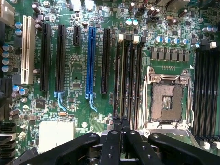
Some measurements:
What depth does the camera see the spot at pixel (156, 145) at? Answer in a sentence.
Looking through the camera, the spot at pixel (156, 145) is about 0.099 m away.
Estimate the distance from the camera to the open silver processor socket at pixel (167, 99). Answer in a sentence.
The open silver processor socket at pixel (167, 99) is at a depth of 0.204 m.
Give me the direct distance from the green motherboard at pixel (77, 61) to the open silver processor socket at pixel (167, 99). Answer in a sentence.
The distance from the green motherboard at pixel (77, 61) to the open silver processor socket at pixel (167, 99) is 0.144 m.
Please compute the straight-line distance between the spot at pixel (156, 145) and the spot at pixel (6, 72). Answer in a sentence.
The spot at pixel (156, 145) and the spot at pixel (6, 72) are 0.199 m apart.
